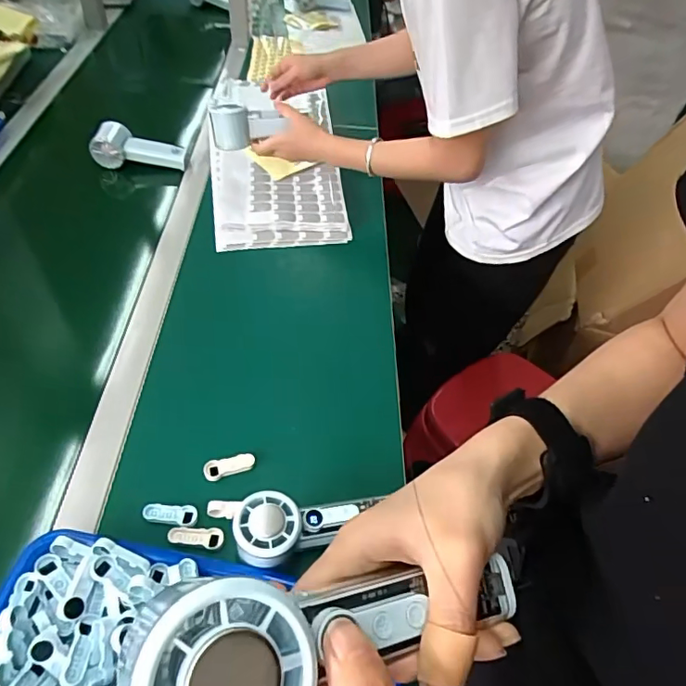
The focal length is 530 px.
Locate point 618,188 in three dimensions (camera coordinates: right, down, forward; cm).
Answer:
(58.8, -32.9, 112.1)

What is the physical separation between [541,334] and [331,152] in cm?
79.0

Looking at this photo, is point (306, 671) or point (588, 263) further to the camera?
point (588, 263)

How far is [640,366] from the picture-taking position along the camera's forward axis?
0.300 metres

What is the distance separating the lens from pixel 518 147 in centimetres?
76.9

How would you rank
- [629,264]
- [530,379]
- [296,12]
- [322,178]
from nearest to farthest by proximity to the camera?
[322,178] < [530,379] < [629,264] < [296,12]

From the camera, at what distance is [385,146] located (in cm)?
75.3

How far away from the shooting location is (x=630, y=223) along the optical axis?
3.576ft

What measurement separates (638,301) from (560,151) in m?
0.494

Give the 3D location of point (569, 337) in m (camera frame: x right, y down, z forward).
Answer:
(0.539, -0.012, 1.250)

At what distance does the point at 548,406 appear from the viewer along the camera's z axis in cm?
27.7

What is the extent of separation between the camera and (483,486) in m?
0.231

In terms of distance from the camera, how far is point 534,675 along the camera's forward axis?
250 mm

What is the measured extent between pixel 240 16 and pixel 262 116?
70.8 cm

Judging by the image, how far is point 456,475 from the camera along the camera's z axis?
0.775ft

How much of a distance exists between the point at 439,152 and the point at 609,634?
63.2 cm

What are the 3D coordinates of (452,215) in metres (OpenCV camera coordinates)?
(0.202, -0.234, 0.964)

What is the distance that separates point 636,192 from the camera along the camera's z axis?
108.5 centimetres

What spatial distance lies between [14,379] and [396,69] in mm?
1404

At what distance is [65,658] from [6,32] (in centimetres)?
114.3

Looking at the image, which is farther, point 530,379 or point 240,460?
point 530,379

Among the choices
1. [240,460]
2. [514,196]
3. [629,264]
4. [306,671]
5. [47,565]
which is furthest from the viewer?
[629,264]

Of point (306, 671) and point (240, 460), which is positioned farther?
point (240, 460)
